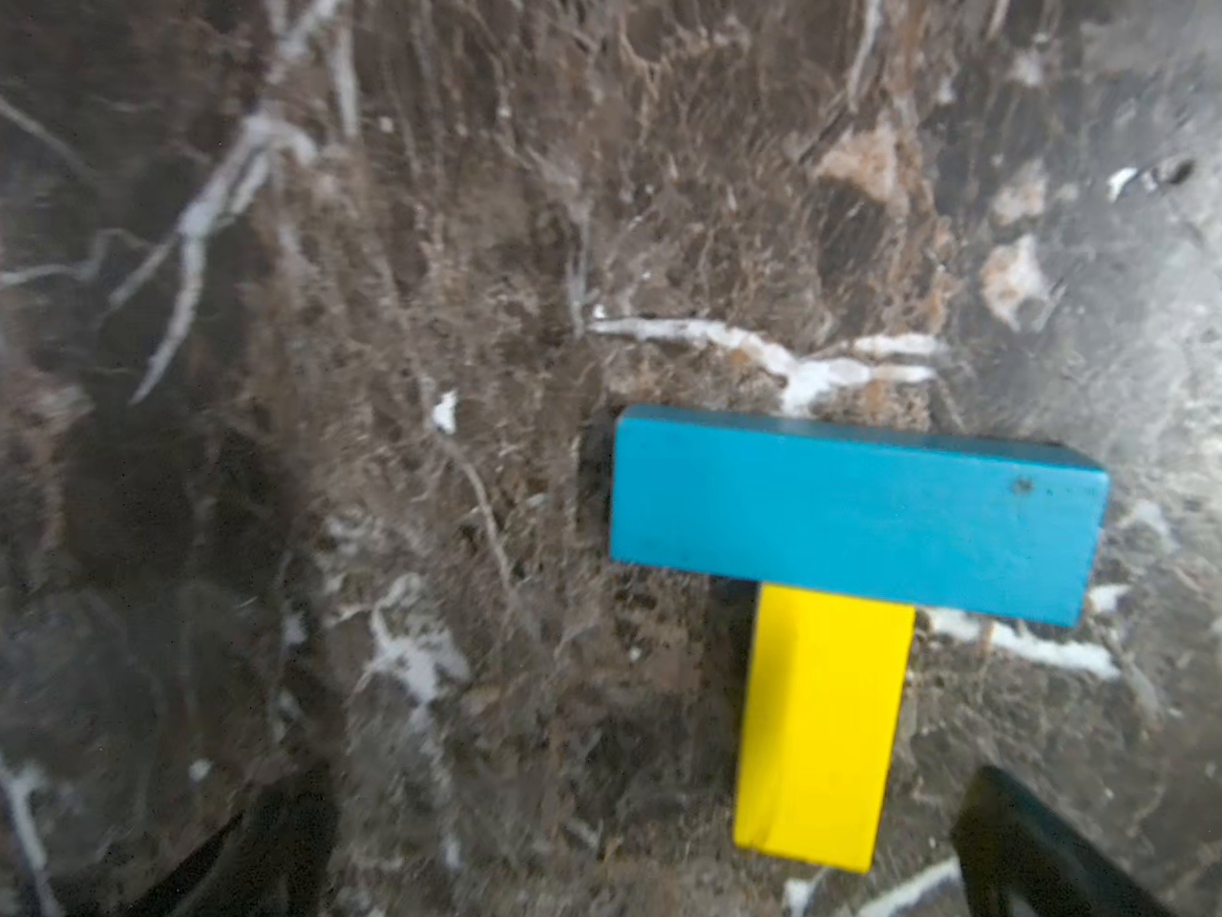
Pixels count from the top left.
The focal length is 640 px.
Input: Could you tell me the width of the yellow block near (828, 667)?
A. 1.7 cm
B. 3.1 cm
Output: B
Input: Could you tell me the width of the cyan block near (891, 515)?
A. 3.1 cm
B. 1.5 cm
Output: A
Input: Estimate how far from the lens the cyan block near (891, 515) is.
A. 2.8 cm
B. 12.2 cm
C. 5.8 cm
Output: B
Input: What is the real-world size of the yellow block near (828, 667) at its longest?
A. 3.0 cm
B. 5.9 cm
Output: B
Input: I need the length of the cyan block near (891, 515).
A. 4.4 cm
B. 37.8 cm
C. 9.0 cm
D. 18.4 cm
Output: C
